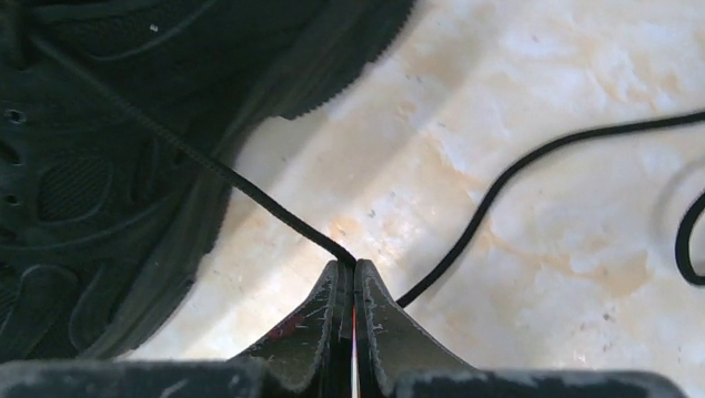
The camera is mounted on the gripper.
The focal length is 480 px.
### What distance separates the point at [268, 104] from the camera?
18.4 centimeters

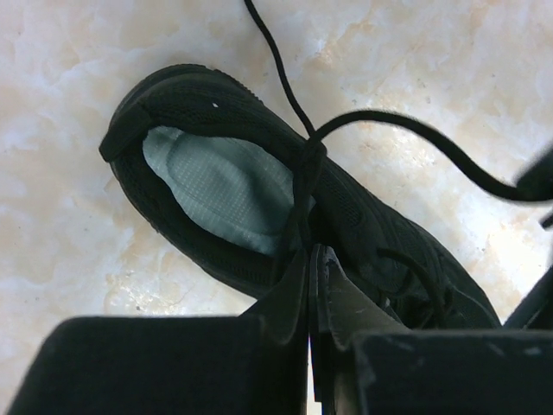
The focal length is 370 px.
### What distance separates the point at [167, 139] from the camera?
18.4 centimeters

